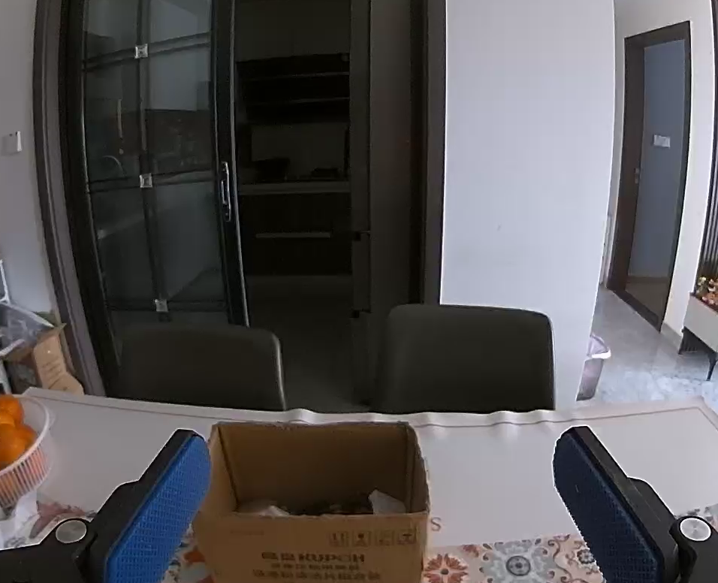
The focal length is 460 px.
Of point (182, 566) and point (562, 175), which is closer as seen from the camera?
point (182, 566)

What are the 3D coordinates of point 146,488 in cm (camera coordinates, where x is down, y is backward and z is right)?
(4.4, -8.9, -4.8)

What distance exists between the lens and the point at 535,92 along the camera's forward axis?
4.417 ft

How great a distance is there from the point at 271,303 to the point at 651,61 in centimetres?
351.3

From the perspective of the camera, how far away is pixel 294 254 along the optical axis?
350.8 centimetres

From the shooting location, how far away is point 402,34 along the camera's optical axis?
4.932ft

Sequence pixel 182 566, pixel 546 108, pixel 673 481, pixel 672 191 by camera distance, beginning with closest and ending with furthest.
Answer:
pixel 182 566 < pixel 673 481 < pixel 546 108 < pixel 672 191

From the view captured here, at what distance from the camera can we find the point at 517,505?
0.566 m

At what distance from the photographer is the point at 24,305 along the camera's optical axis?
66.93 inches

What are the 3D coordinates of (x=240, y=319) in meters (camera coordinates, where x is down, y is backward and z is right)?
(0.108, -1.772, -0.463)

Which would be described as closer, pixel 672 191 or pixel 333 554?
pixel 333 554

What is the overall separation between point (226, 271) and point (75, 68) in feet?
3.539

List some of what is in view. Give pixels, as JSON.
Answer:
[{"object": "open brown cardboard box", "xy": [315, 509]}]

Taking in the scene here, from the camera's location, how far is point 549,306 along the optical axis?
1.600 meters

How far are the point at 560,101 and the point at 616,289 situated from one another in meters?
2.717

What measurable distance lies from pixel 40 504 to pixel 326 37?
3423mm

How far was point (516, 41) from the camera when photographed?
1293 millimetres

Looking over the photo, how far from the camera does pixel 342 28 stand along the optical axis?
3.066 metres
